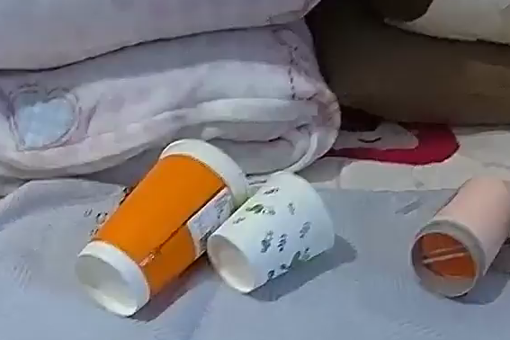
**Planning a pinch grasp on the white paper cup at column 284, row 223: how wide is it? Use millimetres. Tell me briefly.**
Roughly 62mm.

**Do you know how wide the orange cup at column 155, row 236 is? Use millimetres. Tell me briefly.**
Around 71mm across.

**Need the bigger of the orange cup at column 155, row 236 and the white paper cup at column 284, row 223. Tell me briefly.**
The orange cup is physically larger.

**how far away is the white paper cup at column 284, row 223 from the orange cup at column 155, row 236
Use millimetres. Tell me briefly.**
I'd say 97mm.

